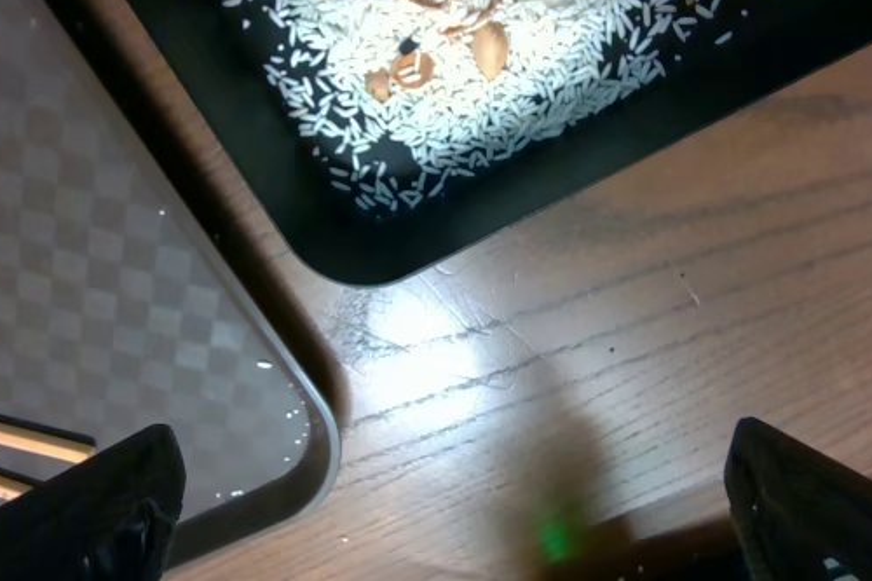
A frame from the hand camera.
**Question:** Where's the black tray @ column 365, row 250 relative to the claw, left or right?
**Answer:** That's left.

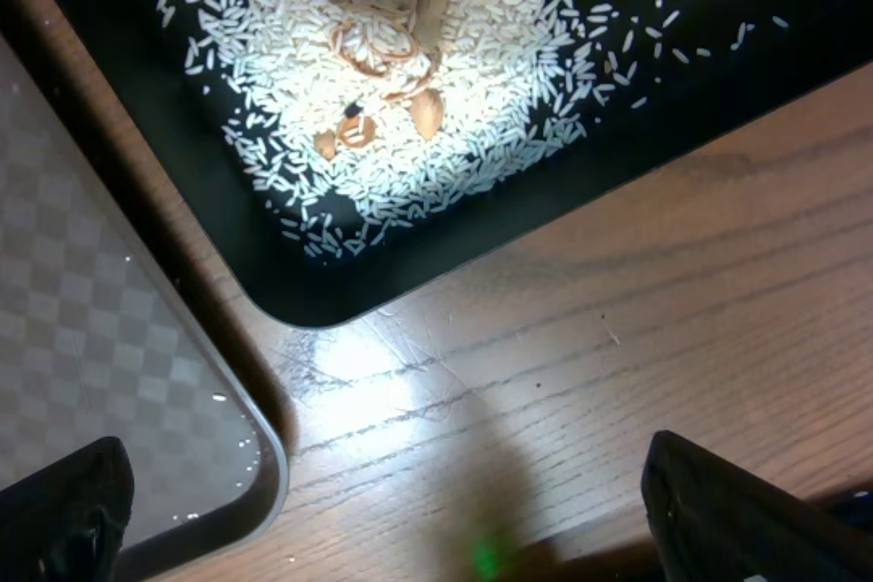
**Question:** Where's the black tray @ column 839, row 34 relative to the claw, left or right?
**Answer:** That's right.

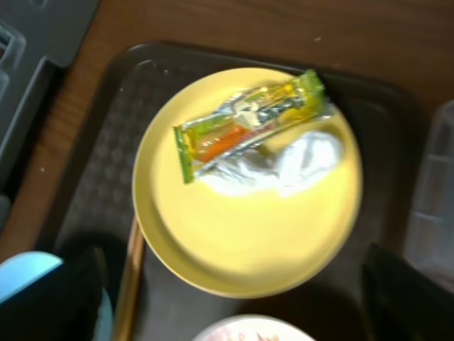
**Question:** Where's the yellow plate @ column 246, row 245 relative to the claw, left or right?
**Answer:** That's right.

